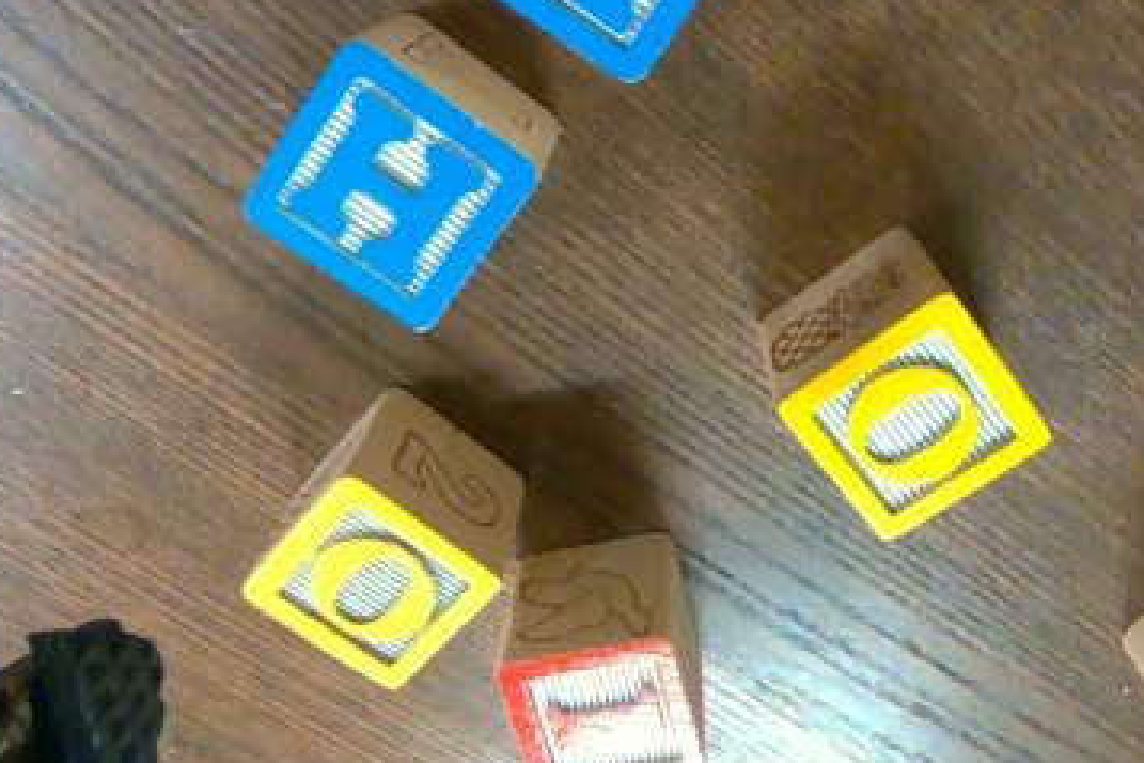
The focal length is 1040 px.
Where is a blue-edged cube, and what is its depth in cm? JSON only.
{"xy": [408, 158], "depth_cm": 13.6}
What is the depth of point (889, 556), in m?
0.196
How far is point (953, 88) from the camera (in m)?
0.163
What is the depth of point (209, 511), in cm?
19.2
